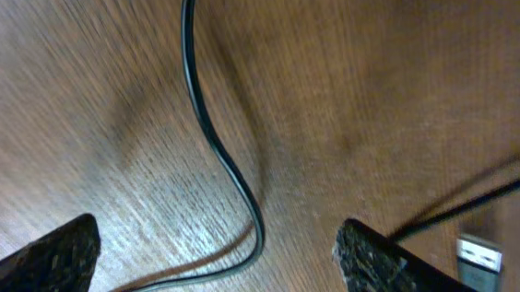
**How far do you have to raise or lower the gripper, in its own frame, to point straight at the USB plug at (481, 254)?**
Down 36 mm.

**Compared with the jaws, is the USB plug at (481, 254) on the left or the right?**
Right.

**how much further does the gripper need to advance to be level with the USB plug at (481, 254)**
Approximately 22 mm.

